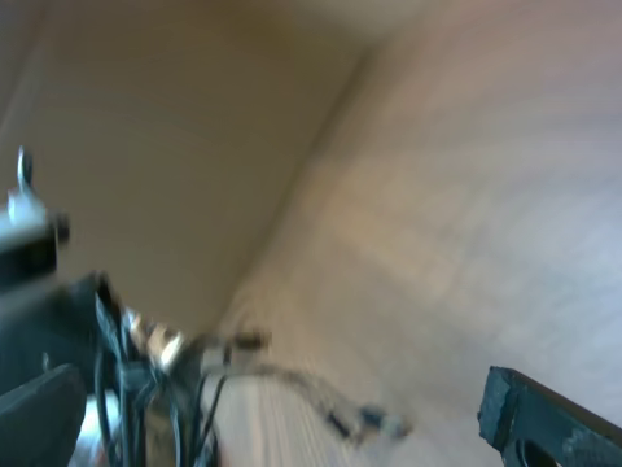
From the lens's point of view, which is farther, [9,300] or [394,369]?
[394,369]

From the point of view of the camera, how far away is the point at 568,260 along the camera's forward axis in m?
0.248

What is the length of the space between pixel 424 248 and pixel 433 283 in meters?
0.043

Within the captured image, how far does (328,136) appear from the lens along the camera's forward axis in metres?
0.847

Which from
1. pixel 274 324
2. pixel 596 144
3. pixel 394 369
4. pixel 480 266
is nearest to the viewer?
pixel 596 144

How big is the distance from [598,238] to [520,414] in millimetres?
196

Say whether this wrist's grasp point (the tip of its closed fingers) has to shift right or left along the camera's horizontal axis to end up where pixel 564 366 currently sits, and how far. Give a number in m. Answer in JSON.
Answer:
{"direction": "right", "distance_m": 0.135}

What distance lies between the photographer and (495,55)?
0.424 metres

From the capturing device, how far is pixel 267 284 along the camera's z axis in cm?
74.9

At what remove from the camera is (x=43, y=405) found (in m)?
0.076

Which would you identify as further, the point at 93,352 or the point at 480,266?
the point at 480,266

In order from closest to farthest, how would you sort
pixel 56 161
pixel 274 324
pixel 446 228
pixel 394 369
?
pixel 394 369 → pixel 446 228 → pixel 274 324 → pixel 56 161

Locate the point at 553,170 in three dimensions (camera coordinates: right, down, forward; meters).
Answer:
(0.162, -0.042, 0.288)

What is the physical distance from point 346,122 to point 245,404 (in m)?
0.508

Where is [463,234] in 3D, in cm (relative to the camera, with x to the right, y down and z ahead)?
(12.1, 0.0, 34.1)

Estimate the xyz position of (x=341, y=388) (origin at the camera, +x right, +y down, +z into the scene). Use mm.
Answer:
(28, 143, 391)

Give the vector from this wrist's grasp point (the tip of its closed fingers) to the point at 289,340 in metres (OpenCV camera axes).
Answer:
(-0.024, 0.105, 0.455)

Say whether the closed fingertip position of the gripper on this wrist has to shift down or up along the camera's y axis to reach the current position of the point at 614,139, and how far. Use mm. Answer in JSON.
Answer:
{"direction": "up", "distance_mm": 91}

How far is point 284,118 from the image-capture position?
0.918 metres

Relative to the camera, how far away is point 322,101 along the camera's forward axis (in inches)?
36.38

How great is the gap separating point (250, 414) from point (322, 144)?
533 millimetres

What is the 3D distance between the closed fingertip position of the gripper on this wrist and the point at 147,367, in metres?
0.173

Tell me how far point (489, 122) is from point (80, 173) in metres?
0.818

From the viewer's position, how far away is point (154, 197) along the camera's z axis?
90.7cm

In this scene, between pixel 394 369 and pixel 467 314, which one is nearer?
pixel 467 314

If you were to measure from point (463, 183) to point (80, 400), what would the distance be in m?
0.345

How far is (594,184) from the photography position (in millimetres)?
255
